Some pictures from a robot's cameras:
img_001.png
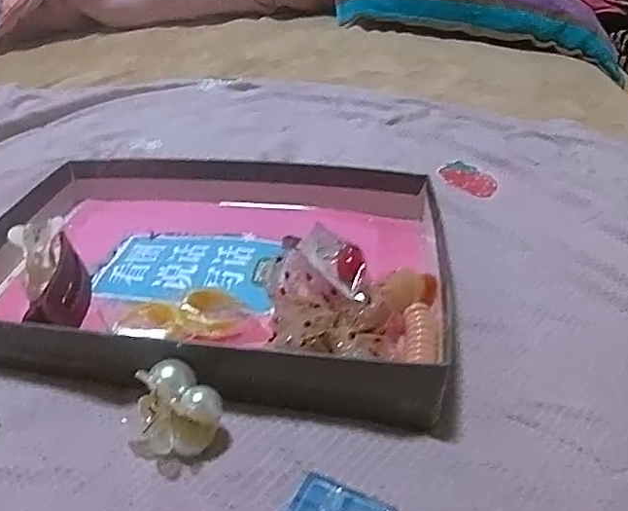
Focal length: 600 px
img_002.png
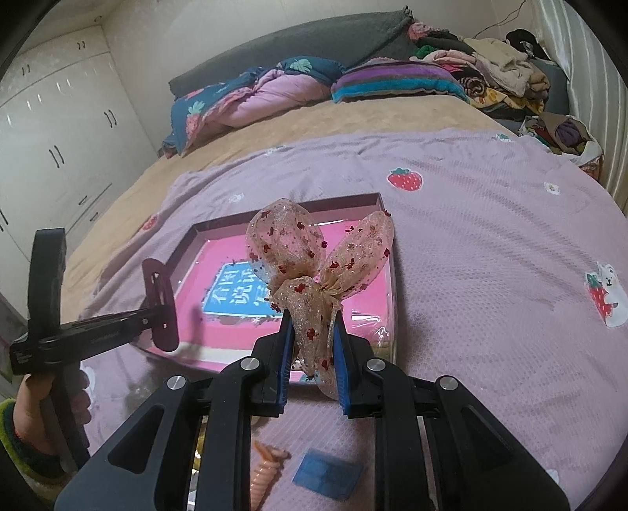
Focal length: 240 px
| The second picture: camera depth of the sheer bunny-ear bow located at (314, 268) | 0.130 metres |
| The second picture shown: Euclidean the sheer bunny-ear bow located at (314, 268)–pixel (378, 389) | 0.075 metres |
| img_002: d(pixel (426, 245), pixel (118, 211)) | 1.260 metres |
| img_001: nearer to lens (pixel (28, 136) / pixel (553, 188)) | Pixel (553, 188) |
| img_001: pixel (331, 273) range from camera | 0.337 metres |
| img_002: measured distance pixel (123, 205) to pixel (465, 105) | 1.567 metres |
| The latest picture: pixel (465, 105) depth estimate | 0.625 metres |
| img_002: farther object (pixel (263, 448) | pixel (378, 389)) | Pixel (263, 448) |
